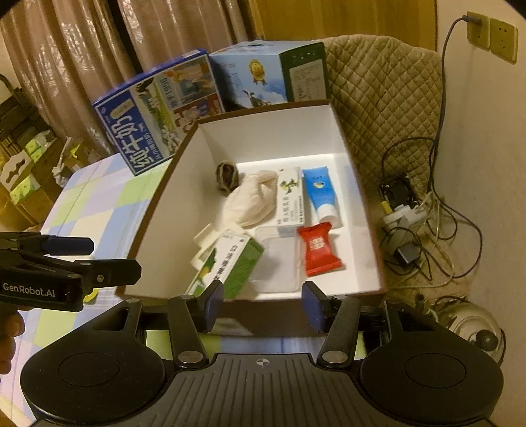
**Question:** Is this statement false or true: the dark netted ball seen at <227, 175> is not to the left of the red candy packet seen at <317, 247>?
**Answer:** false

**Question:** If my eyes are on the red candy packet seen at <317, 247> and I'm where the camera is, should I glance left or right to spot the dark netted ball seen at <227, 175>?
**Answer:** left

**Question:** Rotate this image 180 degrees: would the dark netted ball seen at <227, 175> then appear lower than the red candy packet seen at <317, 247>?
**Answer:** yes

